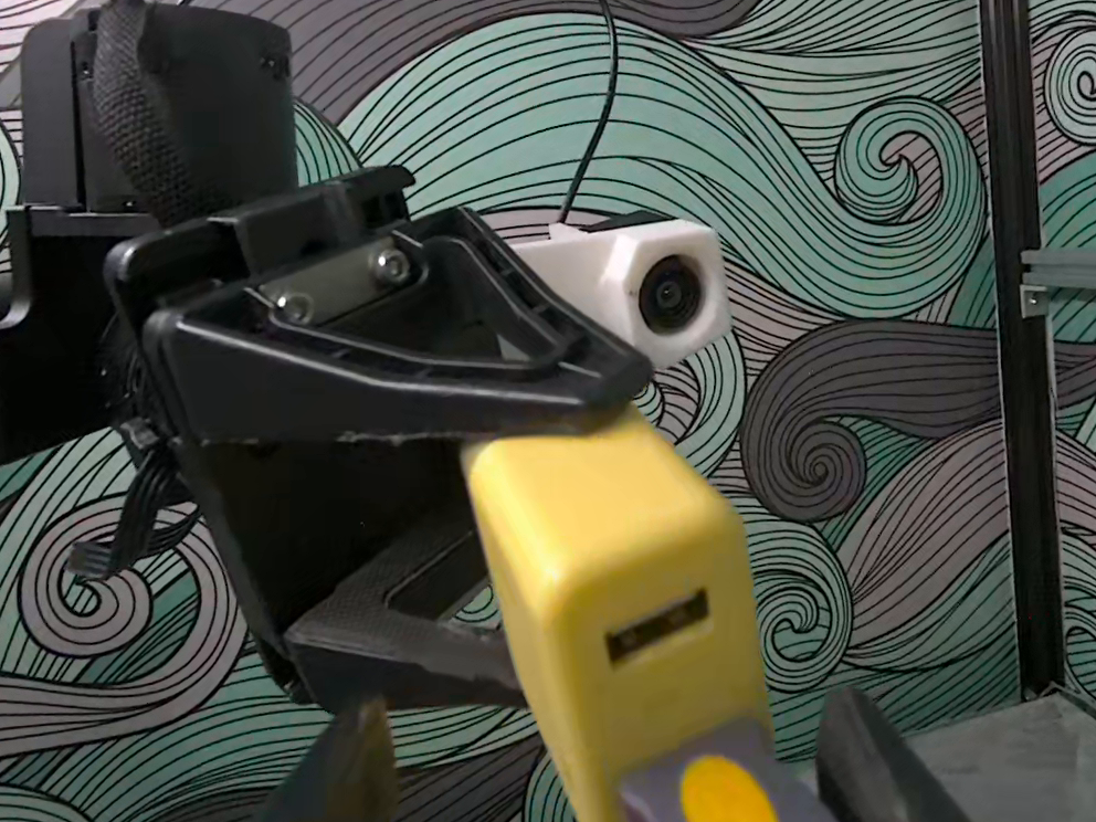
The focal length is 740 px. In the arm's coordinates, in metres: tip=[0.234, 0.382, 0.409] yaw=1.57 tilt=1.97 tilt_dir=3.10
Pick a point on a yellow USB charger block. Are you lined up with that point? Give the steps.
Yellow USB charger block: pixel (612, 538)
Where the gripper would land if it went straight down: (595, 732)
Gap right in the image ≈ 0.004 m
Gap up in the image ≈ -0.014 m (measured parallel to the ground, though from here the point appears above the landing spot)
Image right, in the arm's axes = (cos(yaw), sin(yaw)) = (cos(1.57), sin(1.57)) = (0.001, 1.000)
Image up, in the arm's axes = (-sin(yaw), cos(yaw)) = (-1.000, 0.001)
Move = gap right × image right + gap up × image up = 0.004 × (0.001, 1.000) + (-0.014) × (-1.000, 0.001) = (0.014, 0.004) m
Goal = tip + move = (0.234, 0.382) + (0.014, 0.004) = (0.248, 0.386) m
Distance to move = √(0.014² + 0.004²) = 0.015 m
Lined up (within 0.02 m)? 0.015 < 0.02, so yes
